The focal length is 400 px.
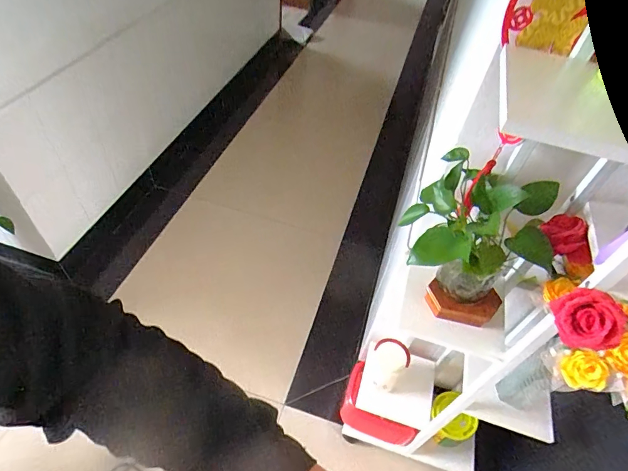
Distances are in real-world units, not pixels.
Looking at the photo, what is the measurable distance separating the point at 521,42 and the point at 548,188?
23.6 cm

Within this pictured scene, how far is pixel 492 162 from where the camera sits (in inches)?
26.69

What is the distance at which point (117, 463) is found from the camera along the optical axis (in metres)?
0.757

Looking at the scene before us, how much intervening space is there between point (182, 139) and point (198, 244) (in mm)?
641

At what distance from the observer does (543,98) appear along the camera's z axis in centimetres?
51.9

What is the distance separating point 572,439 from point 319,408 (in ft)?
2.509

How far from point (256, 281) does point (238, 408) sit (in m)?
1.873

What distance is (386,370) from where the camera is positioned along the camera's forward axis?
3.541 ft

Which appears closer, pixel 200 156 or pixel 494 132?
pixel 494 132

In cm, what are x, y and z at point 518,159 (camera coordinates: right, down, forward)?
(33.7, -12.6, 65.6)

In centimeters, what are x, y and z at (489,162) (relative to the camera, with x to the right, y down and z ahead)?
(29.9, -12.5, 67.9)

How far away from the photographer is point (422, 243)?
0.626 metres

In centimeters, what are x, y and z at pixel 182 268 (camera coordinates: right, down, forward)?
(-73.5, 18.3, 221.3)

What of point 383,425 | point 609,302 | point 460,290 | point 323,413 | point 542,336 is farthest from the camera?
point 323,413

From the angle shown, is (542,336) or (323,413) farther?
(323,413)

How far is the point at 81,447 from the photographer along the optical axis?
73.6cm

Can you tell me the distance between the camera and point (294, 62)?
2.615m

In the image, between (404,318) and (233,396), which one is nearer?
(233,396)

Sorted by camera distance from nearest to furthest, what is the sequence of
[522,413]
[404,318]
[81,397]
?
[81,397] < [404,318] < [522,413]

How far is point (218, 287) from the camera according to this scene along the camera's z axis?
2460mm

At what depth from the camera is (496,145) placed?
0.659 metres

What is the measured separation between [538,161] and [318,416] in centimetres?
110.9

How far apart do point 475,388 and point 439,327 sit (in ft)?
0.570
